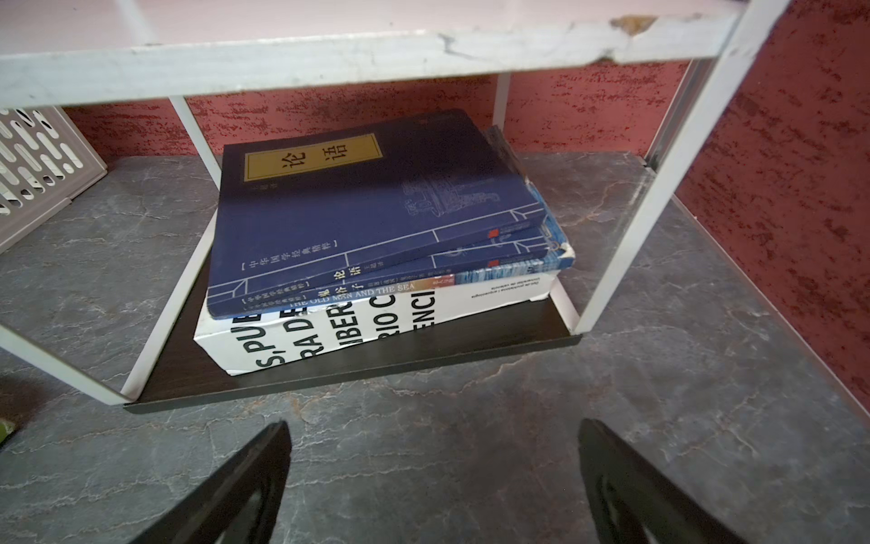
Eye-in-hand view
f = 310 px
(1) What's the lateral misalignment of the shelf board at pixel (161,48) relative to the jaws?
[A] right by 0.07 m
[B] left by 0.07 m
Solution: B
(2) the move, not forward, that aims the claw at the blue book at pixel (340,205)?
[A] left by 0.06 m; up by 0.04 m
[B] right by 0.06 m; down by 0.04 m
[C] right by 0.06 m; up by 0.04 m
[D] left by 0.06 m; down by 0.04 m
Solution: A
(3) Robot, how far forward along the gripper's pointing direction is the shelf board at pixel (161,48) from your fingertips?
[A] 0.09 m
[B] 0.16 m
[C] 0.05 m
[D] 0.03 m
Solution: D
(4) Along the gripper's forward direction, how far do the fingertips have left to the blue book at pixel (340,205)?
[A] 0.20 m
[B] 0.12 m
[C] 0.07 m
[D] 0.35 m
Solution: B
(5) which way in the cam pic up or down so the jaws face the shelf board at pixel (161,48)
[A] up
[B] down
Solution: A
